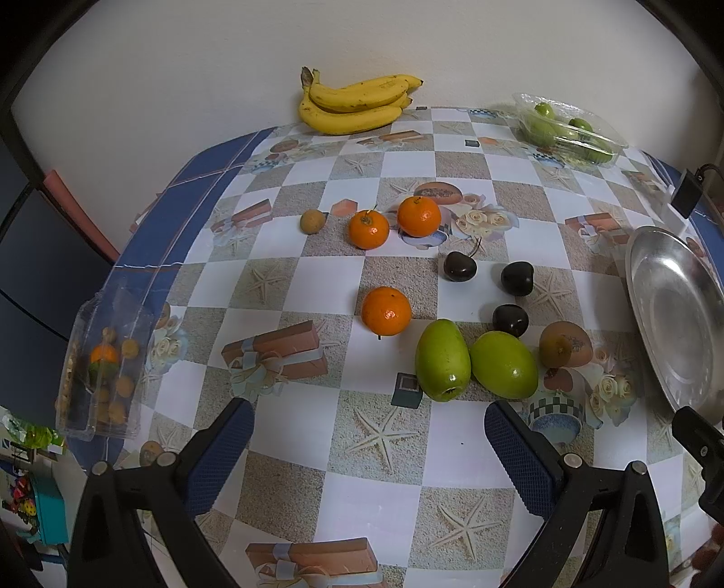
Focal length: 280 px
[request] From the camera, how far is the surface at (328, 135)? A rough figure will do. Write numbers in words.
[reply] Thirty-nine centimetres.
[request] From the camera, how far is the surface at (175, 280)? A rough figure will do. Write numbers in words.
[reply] Thirty centimetres.
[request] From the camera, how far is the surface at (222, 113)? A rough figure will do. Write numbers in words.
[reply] Forty-three centimetres.
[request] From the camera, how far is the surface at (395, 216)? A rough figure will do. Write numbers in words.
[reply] Twenty-seven centimetres.
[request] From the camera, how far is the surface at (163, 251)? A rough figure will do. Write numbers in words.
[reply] Thirty-four centimetres.
